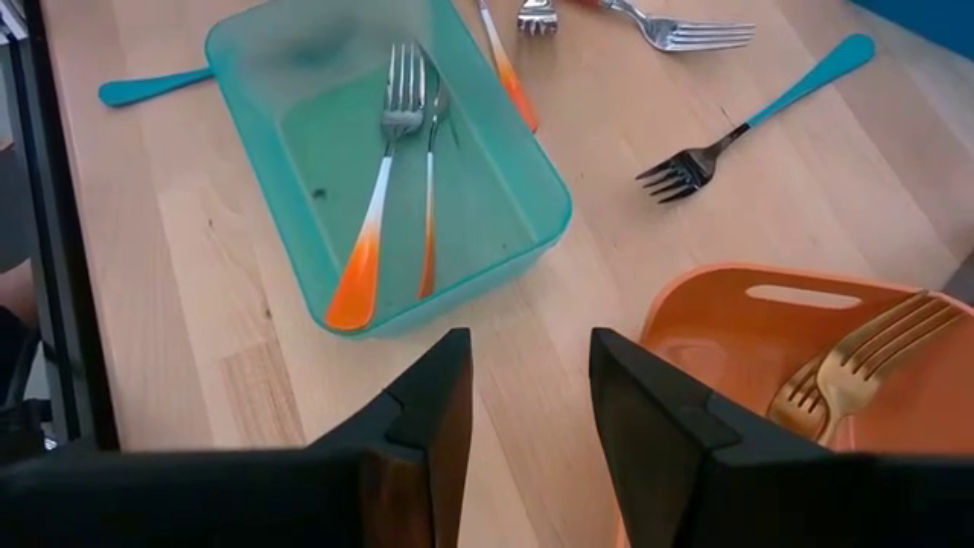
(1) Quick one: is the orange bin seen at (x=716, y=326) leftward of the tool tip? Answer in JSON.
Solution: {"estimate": false}
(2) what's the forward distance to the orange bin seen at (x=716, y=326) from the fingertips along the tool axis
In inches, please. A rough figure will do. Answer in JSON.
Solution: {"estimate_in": 6}
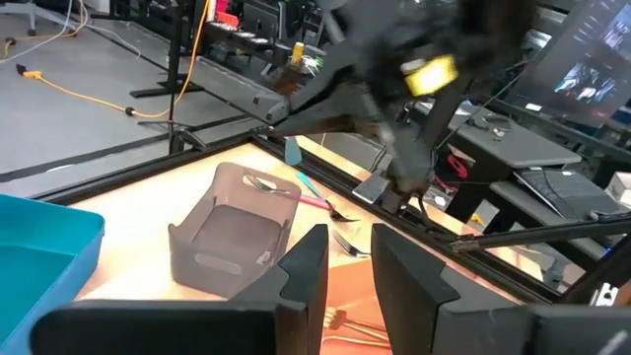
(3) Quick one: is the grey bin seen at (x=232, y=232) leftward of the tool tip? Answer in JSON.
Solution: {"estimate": true}
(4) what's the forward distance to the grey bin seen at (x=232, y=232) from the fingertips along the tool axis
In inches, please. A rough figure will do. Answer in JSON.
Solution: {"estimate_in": 13}
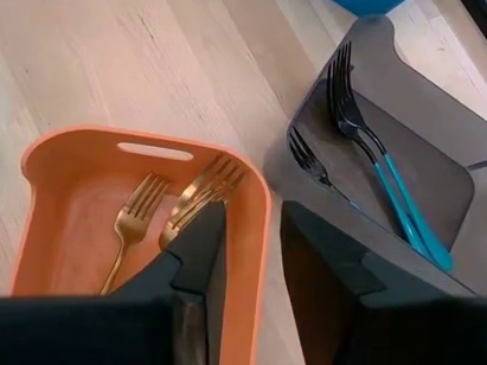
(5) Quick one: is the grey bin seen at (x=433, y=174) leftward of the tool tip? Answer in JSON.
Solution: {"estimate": false}
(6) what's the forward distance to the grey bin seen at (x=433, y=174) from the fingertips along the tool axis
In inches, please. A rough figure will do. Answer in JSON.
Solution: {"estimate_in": 9}
